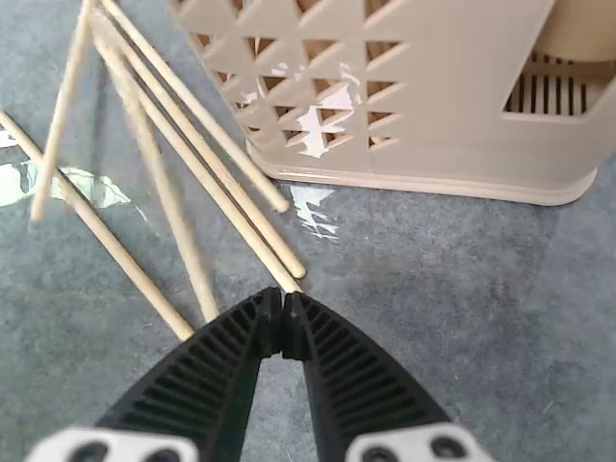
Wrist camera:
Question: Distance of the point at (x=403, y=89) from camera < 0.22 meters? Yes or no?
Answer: yes

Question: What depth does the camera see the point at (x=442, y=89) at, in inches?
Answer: 4.8 inches from the camera.

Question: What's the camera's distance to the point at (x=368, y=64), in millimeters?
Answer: That's 116 millimeters.

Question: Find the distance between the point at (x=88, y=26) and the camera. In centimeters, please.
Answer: 24.1 centimeters, roughly.

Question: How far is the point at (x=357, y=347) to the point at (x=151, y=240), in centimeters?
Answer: It's about 12.8 centimeters.

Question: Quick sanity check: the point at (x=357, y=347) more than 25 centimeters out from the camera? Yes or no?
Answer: no

